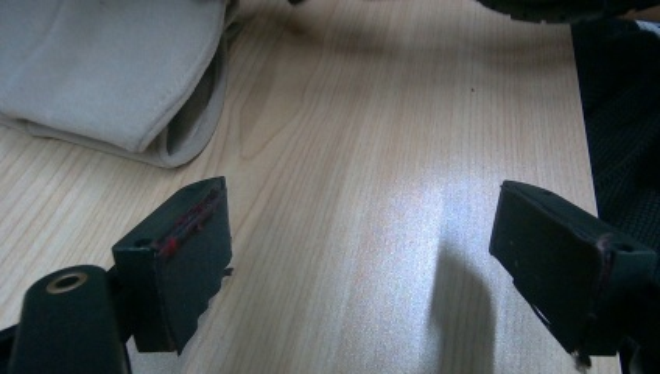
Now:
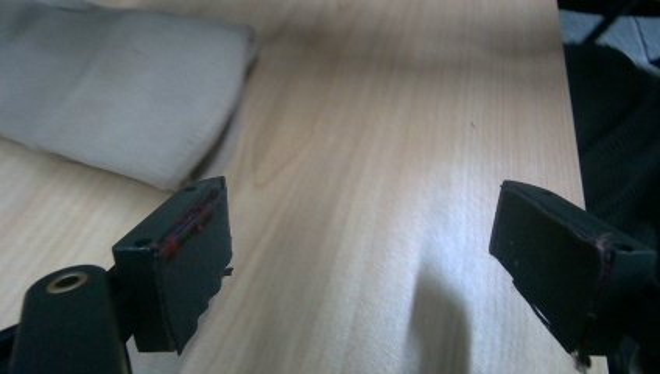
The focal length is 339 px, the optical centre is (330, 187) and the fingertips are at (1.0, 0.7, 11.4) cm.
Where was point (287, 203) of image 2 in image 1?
[276, 175]
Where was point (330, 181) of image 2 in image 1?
[322, 152]
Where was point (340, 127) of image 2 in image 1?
[330, 96]
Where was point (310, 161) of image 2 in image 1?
[300, 131]
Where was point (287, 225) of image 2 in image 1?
[276, 199]
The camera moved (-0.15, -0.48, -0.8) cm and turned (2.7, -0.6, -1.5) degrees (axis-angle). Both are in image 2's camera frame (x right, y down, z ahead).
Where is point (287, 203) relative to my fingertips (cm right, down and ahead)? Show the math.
Same point in image 1: (276, 175)
Lens distortion: small
With the camera's turn undone = (276, 175) rotated by (-2.7, 0.6, 1.5) degrees = (280, 190)
Parallax in y = 190 - 203 = -13 px
Pixels from centre = 190 - 187 = 3 px
Depth = (focal length * move down - pixels from centre * move ahead) / parallax = (339 * (-0.48) - 3 * (-0.8)) / (-13) = (-162.72 - (-2.4)) / (-13) = -160.32 / (-13) = 12.3 cm
Right of the camera = (x - centre x) * depth / focal length = (287 - 330) * 12.3 / 339 = -1.6 cm
Down from the camera = (y - centre y) * depth / focal length = (203 - 187) * 12.3 / 339 = 0.6 cm
Offset = (right, down, depth) - fingertips = (-1.6, 0.6, 12.3) - (1.0, 0.7, 11.4) = (-2.6, -0.1, 0.9) cm
Between the fingers? maybe
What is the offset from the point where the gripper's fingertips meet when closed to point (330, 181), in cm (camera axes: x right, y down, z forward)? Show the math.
Same point in image 1: (322, 152)
Lens distortion: small
With the camera's turn undone = (322, 152) rotated by (-2.7, 0.6, 1.5) degrees = (326, 168)
Parallax in y = 168 - 181 = -13 px
Pixels from centre = 168 - 187 = -19 px
Depth = (focal length * move down - pixels from centre * move ahead) / parallax = (339 * (-0.48) - (-19) * (-0.8)) / (-13) = (-162.72 - 15.2) / (-13) = -177.92 / (-13) = 13.7 cm
Right of the camera = (x - centre x) * depth / focal length = (330 - 330) * 13.7 / 339 = 0.0 cm
Down from the camera = (y - centre y) * depth / focal length = (181 - 187) * 13.7 / 339 = -0.2 cm
Offset = (right, down, depth) - fingertips = (0.0, -0.2, 13.7) - (1.0, 0.7, 11.4) = (-1.0, -0.9, 2.3) cm
Between the fingers? no
